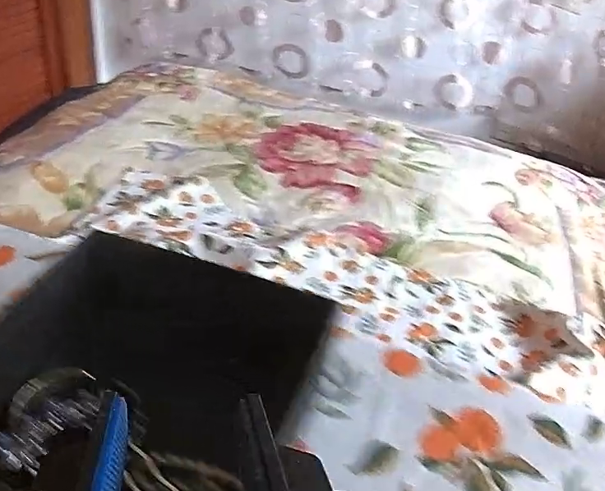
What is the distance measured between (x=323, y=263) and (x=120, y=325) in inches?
20.84

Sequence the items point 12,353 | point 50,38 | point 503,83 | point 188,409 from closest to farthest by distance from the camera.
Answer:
point 12,353 < point 188,409 < point 50,38 < point 503,83

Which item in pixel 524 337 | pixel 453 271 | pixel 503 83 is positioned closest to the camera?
pixel 524 337

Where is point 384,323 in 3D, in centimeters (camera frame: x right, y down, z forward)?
(11.1, 10.2, 66.6)

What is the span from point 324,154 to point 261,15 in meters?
1.111

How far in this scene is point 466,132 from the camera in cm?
195.2

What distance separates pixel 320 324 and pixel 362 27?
1.856 meters

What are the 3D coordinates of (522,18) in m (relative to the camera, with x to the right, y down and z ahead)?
(0.865, -0.839, 1.639)

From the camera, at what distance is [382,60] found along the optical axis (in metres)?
1.885

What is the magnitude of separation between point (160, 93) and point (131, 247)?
3.555 feet

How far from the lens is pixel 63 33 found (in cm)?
113.3

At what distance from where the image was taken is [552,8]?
1.573 meters

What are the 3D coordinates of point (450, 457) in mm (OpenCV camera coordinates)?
(73, 95, 215)

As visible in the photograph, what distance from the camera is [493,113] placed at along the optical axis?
73.99 inches

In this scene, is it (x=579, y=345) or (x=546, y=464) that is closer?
(x=546, y=464)

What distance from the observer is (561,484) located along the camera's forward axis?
205mm

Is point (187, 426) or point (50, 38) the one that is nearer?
point (187, 426)

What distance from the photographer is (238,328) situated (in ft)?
0.728

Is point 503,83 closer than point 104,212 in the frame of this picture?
No

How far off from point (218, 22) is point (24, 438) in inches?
80.50

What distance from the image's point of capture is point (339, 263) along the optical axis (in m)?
0.763

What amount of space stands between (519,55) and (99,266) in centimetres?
191.5

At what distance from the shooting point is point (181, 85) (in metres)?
1.252
